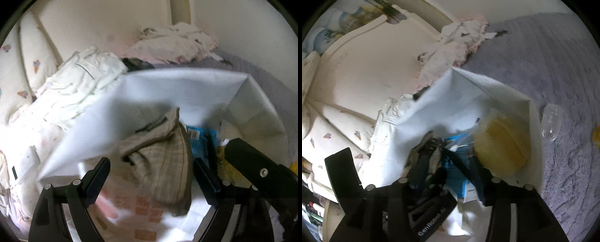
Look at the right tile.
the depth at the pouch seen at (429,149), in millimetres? 187 mm
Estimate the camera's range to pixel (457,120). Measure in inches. 9.3 in
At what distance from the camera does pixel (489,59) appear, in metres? 0.361 m
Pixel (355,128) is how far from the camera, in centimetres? 41.2 cm
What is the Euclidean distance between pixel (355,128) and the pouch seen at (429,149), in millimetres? 468 mm
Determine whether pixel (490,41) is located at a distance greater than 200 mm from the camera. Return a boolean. true
